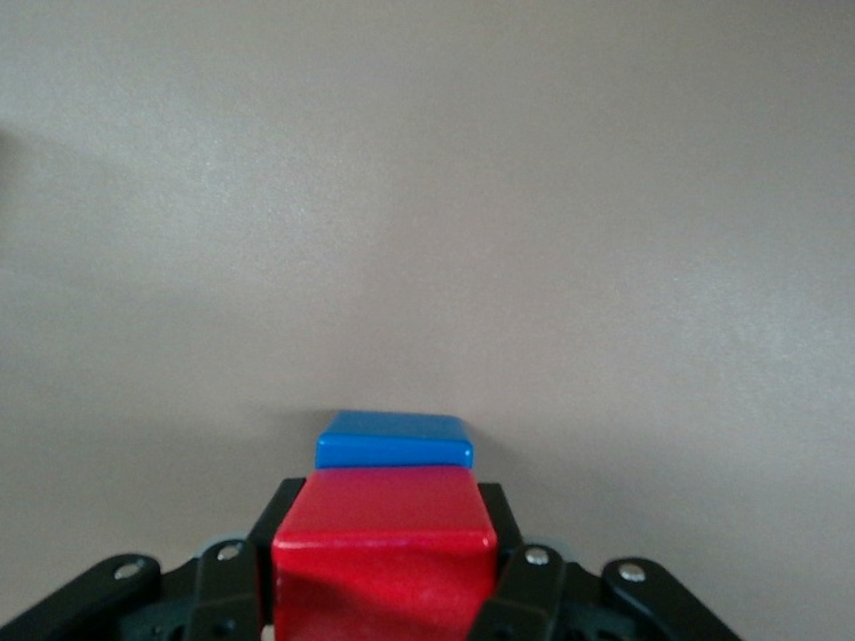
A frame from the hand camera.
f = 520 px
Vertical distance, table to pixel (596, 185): 0 inches
